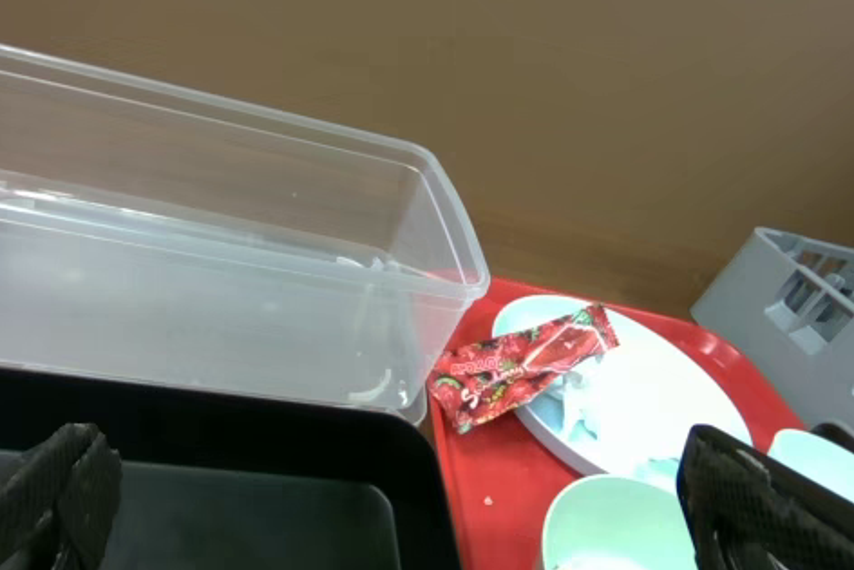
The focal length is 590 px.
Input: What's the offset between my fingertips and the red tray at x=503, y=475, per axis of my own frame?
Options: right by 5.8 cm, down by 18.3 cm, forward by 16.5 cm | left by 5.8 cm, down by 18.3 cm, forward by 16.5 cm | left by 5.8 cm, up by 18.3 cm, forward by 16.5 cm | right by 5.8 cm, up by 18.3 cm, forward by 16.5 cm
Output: right by 5.8 cm, down by 18.3 cm, forward by 16.5 cm
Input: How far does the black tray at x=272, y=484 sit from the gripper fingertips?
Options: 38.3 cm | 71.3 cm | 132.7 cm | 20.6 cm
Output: 20.6 cm
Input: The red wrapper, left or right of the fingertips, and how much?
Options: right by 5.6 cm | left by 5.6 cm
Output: right by 5.6 cm
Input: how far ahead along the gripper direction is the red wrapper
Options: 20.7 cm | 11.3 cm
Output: 20.7 cm
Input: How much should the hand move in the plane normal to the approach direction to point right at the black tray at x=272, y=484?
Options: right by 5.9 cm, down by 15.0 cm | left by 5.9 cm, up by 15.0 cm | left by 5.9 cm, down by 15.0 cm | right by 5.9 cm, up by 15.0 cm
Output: left by 5.9 cm, down by 15.0 cm
